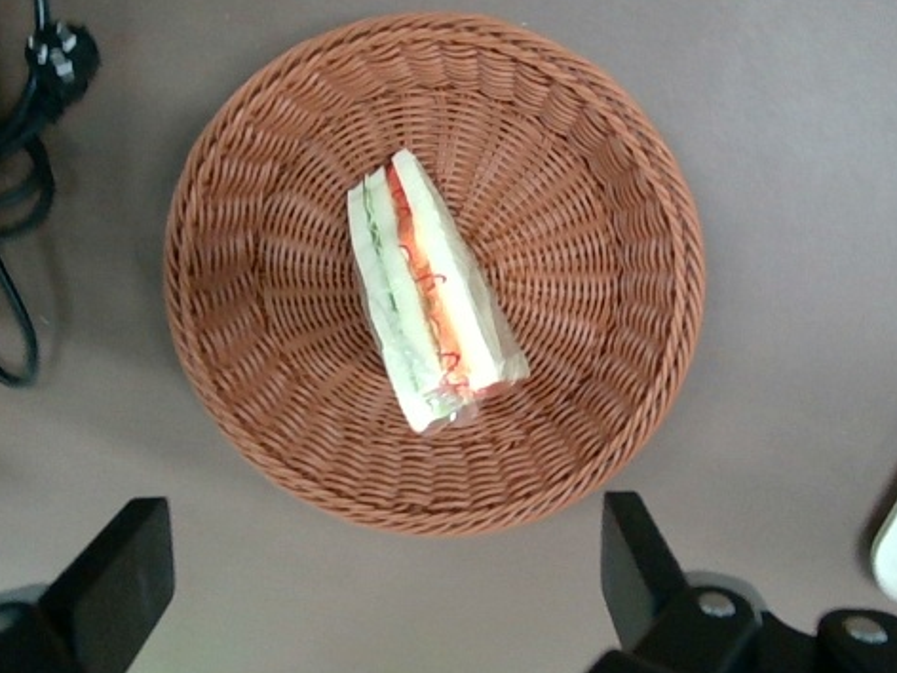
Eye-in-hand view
Edge to edge, how wide is the basket at <610, 196> (cm)? Don't guess: give "none" if it isn't shown. -> around 29.1 cm
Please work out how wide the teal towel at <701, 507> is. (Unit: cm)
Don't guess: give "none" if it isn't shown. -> none
